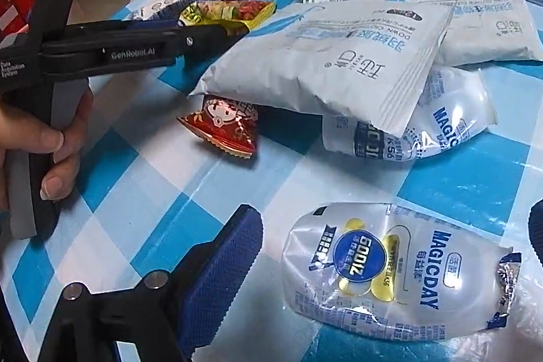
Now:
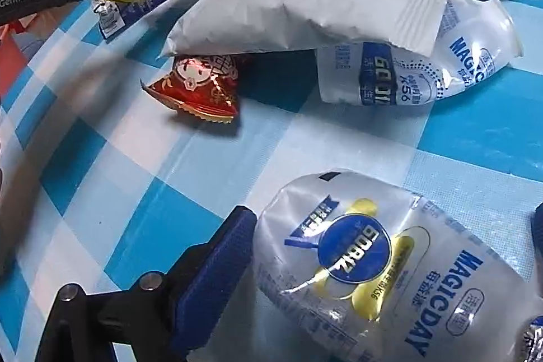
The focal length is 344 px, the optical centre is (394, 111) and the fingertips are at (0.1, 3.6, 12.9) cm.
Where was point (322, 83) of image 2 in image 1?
[325, 135]
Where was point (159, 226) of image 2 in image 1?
[182, 233]
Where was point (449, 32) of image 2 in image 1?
[434, 101]
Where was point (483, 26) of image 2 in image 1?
[464, 98]
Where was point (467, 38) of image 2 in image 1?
[449, 108]
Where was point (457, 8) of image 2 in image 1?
[444, 79]
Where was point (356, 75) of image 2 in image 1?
[352, 134]
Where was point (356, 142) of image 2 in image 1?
[349, 185]
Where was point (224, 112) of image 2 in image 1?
[244, 148]
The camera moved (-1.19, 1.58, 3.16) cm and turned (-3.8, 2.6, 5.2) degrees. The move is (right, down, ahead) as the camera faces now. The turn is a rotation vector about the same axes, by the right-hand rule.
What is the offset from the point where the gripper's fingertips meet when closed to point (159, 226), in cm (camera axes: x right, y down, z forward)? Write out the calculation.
Same point in image 1: (182, 233)
Lens distortion: too large to triangulate
Estimated depth ~ 11.7 cm
Right of the camera ~ -10.2 cm
Down from the camera ~ 5.0 cm
From the fingertips = (right, down, depth) - fingertips = (-10.2, 5.0, 11.7) - (0.1, 3.6, 12.9) = (-10.3, 1.4, -1.2) cm
Is that point where the fingertips would close? no
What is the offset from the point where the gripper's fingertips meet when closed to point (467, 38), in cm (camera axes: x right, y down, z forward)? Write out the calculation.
Same point in image 1: (449, 108)
Lens distortion: small
Without the rotation = (449, 108) rotated by (3.8, -2.6, -5.2) degrees = (432, 81)
Parallax in y = 81 - 38 = 43 px
Pixels from centre = 81 - 111 = -30 px
Depth = (focal length * move down - pixels from centre * move ahead) / parallax = (344 * 1.58 - (-30) * 3.16) / 43 = (543.52 - (-94.8)) / 43 = 638.32 / 43 = 14.8 cm
Right of the camera = (x - centre x) * depth / focal length = (467 - 394) * 14.8 / 344 = 3.1 cm
Down from the camera = (y - centre y) * depth / focal length = (38 - 111) * 14.8 / 344 = -3.1 cm
From the fingertips = (right, down, depth) - fingertips = (3.1, -3.1, 14.8) - (0.1, 3.6, 12.9) = (3.0, -6.7, 1.9) cm
Is that point where the fingertips would close? no
